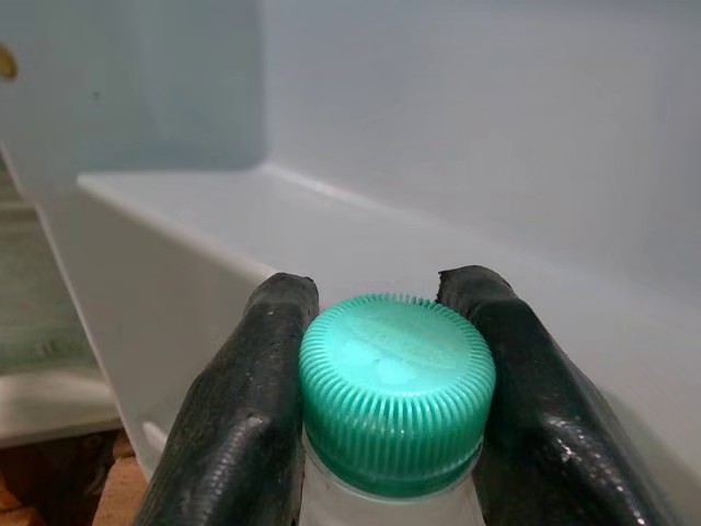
<question>Which is nearer in depth, point x=283, y=361 or point x=585, y=267? Reply in plain English.</question>
<answer>Closer: point x=283, y=361</answer>
<question>what is distance of the green cap at x=395, y=387 to the camera
Reply in plain English.</question>
<answer>Approximately 61 mm.</answer>
<question>Tell me how far it is between point x=585, y=267 and the green cap at x=395, y=387. Reply in plain English.</question>
<answer>The distance is about 110 mm.</answer>
<question>If I'm looking through this camera, how far away is point x=490, y=343? Reply in plain English.</question>
<answer>71 mm, roughly.</answer>
<question>I'm wondering how far point x=415, y=144 is from point x=333, y=487. Reply in plain English.</question>
<answer>About 131 mm.</answer>
<question>dist point x=283, y=361 to point x=286, y=138? Reply in plain English.</question>
<answer>Just about 162 mm.</answer>
